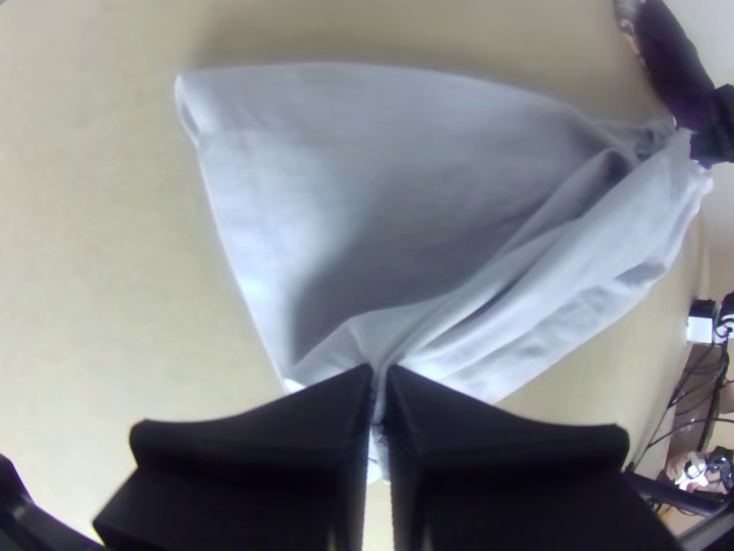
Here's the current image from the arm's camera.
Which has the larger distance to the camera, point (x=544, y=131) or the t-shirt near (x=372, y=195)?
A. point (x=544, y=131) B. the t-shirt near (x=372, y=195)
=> A
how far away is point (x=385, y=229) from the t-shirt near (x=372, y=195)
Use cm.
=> 1.8 cm
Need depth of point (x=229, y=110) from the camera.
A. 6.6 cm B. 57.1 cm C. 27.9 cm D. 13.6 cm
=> D
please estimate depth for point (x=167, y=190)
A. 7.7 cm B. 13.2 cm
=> B
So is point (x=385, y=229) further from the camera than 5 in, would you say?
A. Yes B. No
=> A
